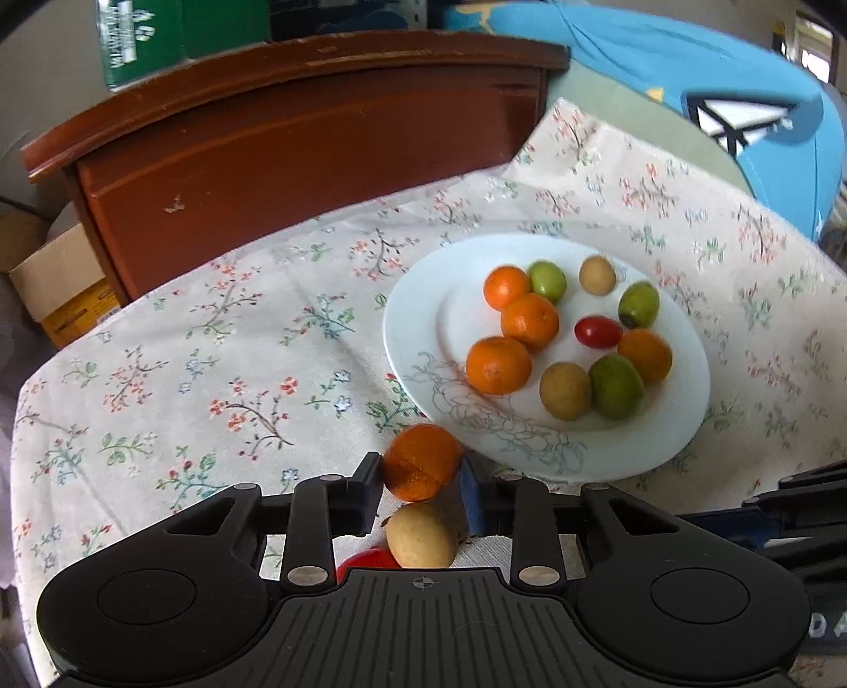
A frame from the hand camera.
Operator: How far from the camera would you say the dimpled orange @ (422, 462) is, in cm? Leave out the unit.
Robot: 14.4
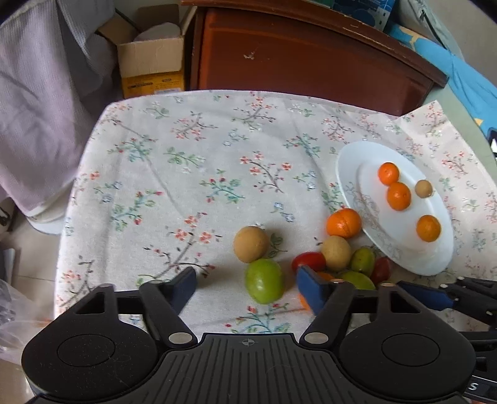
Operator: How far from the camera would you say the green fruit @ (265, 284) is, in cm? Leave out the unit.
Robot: 15.4
